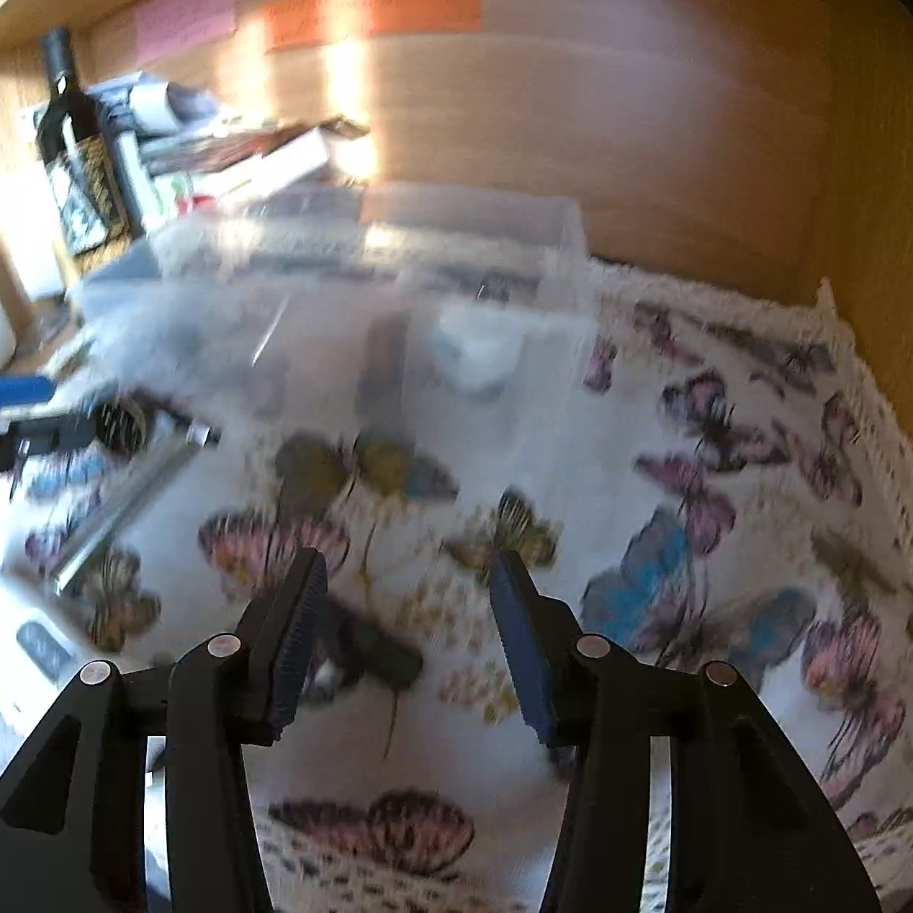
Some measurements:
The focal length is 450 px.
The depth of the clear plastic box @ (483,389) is 199 millimetres.
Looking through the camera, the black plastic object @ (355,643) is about 134 millimetres away.
